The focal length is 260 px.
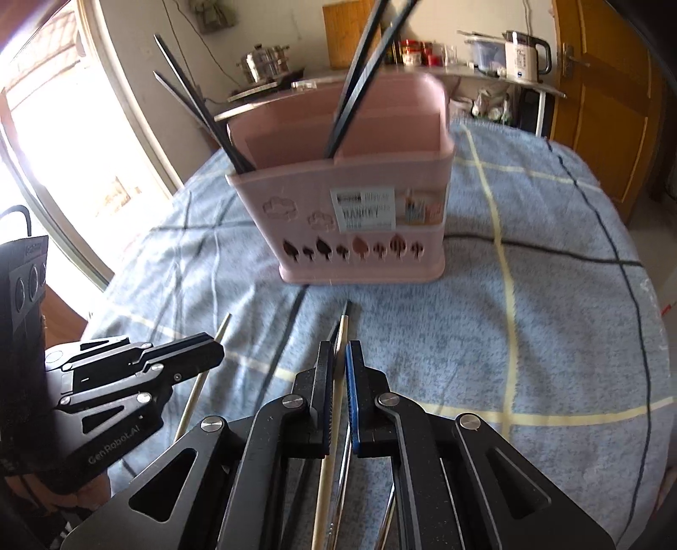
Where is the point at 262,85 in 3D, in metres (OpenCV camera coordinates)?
(-0.357, -0.949, 0.941)

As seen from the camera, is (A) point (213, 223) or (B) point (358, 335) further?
(A) point (213, 223)

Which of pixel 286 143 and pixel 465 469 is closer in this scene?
pixel 465 469

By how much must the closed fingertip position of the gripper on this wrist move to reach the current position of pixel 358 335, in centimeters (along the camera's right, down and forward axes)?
(1.4, 0.1, 5.5)

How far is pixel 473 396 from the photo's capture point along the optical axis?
0.138 meters

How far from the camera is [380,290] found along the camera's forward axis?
0.203 meters

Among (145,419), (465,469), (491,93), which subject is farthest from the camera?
(491,93)

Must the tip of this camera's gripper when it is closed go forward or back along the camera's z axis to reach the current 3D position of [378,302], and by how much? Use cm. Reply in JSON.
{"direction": "forward", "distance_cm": 6.8}

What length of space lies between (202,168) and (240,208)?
11.25 inches

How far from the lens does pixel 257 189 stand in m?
0.155

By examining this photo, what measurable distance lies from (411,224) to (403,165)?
4.5 centimetres

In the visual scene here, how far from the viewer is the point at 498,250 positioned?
199mm

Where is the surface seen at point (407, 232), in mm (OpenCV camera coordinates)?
(48, -35, 169)

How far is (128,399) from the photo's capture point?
8.3cm

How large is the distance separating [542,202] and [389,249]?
21.1cm

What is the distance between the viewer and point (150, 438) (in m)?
0.158

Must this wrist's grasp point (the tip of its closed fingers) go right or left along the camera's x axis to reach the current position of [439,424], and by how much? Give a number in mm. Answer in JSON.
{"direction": "right", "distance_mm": 31}

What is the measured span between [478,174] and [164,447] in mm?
441

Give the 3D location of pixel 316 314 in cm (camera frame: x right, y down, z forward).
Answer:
(-1.6, 2.4, 20.2)

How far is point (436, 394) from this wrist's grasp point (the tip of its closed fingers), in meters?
0.073

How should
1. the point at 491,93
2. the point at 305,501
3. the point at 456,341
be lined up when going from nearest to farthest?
1. the point at 305,501
2. the point at 456,341
3. the point at 491,93

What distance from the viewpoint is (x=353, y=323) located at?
191mm

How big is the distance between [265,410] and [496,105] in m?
1.545

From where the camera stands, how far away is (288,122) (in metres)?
0.189

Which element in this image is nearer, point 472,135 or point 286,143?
point 286,143

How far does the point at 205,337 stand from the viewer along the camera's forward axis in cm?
15.4

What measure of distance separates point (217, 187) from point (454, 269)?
38.9cm
